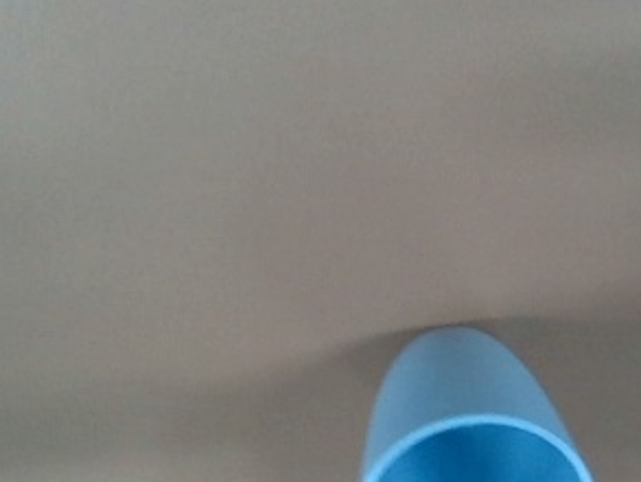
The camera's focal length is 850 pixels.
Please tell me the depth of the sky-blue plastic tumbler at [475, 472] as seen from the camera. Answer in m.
0.346m
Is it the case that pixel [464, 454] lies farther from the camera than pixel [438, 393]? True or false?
true
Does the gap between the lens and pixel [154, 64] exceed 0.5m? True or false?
false
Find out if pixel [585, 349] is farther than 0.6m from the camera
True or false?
false
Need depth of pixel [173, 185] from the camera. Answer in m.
0.344m
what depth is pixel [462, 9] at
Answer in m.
0.318m
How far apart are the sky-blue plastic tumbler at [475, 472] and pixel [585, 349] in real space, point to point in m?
0.071m
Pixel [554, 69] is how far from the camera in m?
0.321m
